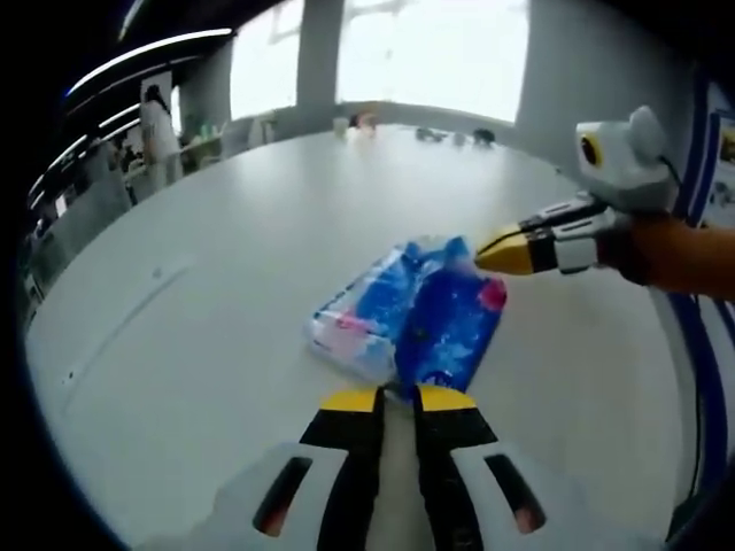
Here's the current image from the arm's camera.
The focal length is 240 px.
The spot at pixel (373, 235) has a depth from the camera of twenty-seven centimetres.
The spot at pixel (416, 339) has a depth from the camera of fifteen centimetres.
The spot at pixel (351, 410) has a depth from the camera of nine centimetres.
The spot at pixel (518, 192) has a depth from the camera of forty-six centimetres.
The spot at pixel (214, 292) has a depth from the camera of eighteen centimetres.
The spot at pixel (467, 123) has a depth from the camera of one hundred sixty-one centimetres.
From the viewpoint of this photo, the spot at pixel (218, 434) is ten centimetres away.
